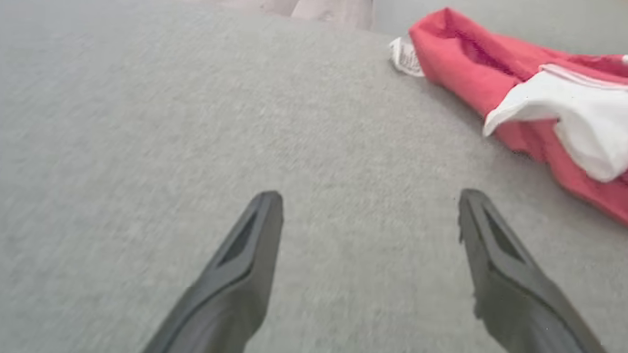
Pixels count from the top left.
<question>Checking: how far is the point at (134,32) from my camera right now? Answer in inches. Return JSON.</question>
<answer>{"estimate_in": 13.1}</answer>
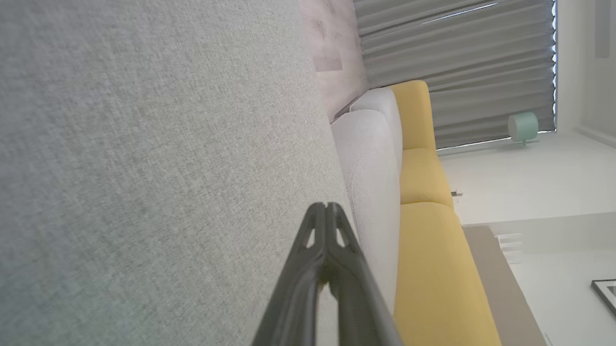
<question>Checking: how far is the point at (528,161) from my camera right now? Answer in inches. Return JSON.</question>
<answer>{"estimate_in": 99.4}</answer>
